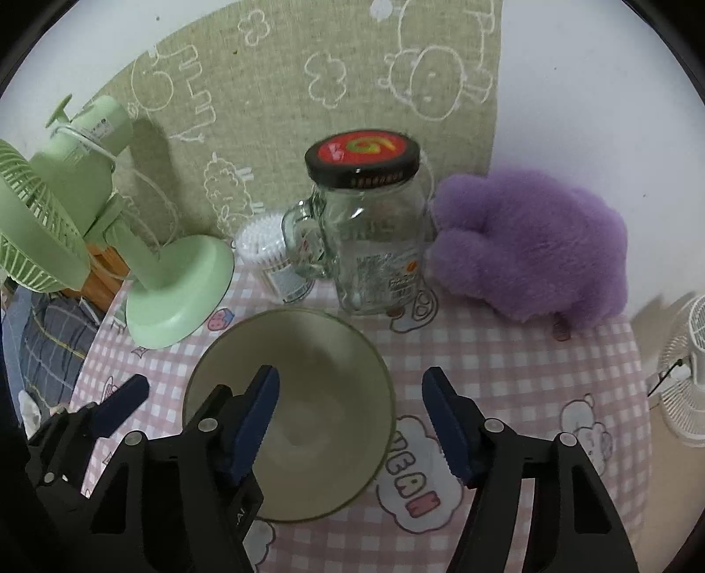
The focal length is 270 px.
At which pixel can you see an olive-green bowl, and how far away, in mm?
[309,375], 173 mm

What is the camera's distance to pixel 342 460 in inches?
5.31

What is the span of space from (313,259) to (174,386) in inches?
7.35

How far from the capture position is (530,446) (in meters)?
0.063

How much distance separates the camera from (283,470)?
0.139m

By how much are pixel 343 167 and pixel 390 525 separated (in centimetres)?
23.0

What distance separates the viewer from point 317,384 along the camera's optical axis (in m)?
0.172

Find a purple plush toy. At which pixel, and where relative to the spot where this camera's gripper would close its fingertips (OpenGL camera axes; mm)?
(529, 251), offset (142, 77, -51)

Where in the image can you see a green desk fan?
(176, 287)

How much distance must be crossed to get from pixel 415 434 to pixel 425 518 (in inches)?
2.63

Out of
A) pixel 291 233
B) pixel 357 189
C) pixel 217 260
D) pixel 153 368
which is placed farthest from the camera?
pixel 217 260

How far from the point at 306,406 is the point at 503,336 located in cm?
17.5

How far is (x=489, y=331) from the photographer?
21.8 cm

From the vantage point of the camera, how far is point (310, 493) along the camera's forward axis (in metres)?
0.115

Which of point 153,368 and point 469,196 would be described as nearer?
point 469,196

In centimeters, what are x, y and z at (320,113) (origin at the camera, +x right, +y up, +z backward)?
(-2.7, 16.9, -20.0)

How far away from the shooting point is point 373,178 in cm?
13.6

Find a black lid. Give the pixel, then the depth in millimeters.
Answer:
(363,173), 133 millimeters

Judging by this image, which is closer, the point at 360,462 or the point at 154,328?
the point at 360,462

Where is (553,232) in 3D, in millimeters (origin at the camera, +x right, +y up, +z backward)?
(159, 54, -164)

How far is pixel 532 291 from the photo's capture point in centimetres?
18.7
